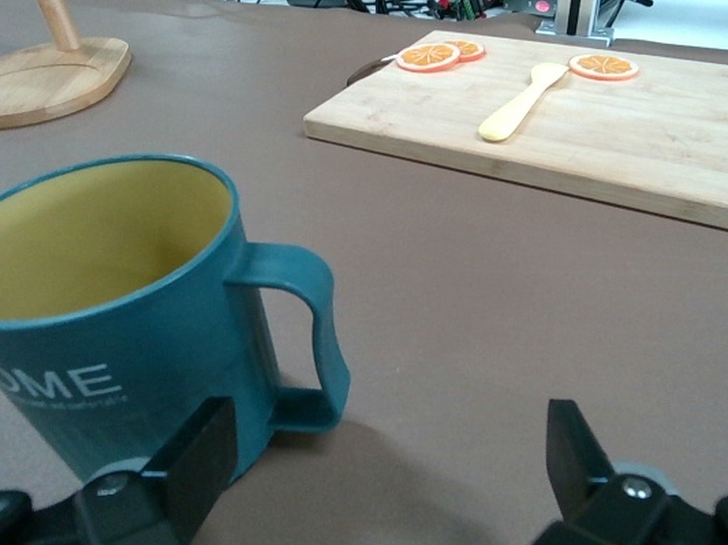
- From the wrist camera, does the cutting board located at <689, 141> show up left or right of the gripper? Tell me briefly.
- Easy: right.
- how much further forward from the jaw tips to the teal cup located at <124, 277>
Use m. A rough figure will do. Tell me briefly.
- Around 0.04 meters forward.
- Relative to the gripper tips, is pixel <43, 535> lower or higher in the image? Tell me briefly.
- In the image, pixel <43, 535> appears lower than the gripper tips.
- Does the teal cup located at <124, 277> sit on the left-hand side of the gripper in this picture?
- yes
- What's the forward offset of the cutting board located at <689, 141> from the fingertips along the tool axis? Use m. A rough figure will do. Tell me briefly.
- About 0.20 meters.
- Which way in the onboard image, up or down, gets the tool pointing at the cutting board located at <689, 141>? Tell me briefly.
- The answer is up.
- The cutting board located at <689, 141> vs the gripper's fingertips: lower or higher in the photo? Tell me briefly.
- In the photo, the cutting board located at <689, 141> appears higher than the gripper's fingertips.
